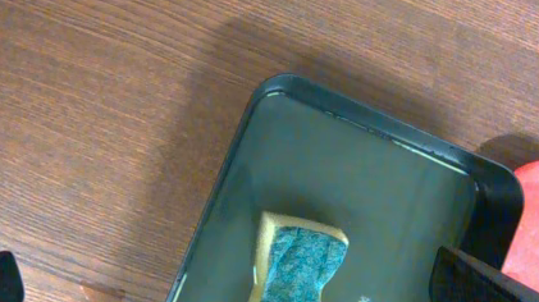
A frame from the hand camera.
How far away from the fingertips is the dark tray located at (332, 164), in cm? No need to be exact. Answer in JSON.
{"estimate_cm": 21}

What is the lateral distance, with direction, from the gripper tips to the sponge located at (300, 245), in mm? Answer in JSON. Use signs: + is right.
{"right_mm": 45}

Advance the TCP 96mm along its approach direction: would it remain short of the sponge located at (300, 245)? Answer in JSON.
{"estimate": true}

